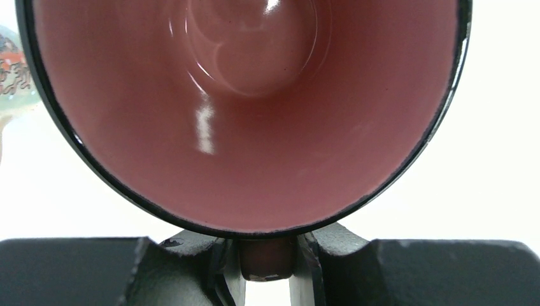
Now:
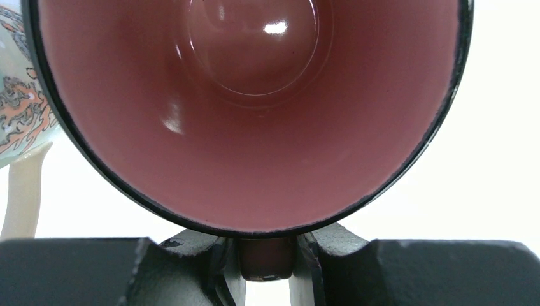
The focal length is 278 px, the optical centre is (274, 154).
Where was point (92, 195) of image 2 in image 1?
[55, 172]
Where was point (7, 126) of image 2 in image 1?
out of view
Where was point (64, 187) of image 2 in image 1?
[30, 168]
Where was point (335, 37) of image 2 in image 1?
moved
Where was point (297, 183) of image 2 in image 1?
moved
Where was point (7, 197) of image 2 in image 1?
out of view
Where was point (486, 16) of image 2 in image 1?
out of view
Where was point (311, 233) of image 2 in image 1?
on the gripper
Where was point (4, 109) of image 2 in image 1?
out of view
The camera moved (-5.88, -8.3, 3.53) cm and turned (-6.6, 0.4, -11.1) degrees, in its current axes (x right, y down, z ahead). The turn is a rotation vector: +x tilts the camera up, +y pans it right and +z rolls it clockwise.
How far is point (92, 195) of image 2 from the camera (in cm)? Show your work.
In image 1: (55, 172)
Lens distortion: small
Without the rotation = (55, 172) rotated by (6.6, -0.4, 11.1) degrees = (54, 97)
Disparity in y = 97 - 195 = -98 px
Pixels from centre = 97 - 154 = -57 px
Depth = (focal length * move down - pixels from centre * move ahead) / disparity = (278 * (-8.3) - (-57) * 3.53) / (-98) = (-2307.4 - (-201.21)) / (-98) = -2106.19 / (-98) = 21.5 cm
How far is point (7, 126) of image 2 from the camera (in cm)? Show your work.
In image 1: out of view, so can't triangulate
Depth ~ 10.8 cm
